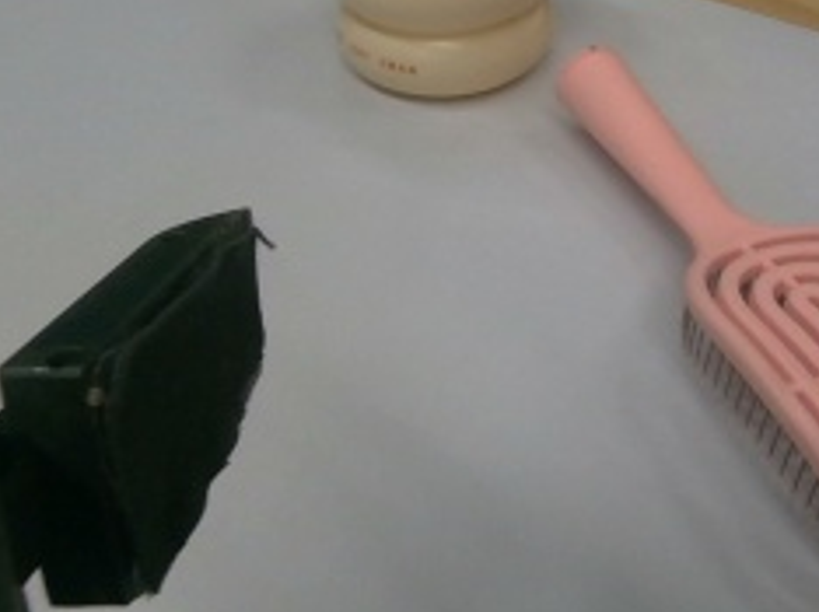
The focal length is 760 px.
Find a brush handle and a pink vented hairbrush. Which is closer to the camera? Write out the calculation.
Brush handle: pixel (603, 96), depth: about 29.0 cm
Pink vented hairbrush: pixel (775, 285), depth: about 22.3 cm
Comparison: 22.3 < 29.0
Closer to the camera: pink vented hairbrush
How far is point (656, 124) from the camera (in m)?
0.278
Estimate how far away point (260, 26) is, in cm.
39.9
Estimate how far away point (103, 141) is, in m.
0.324
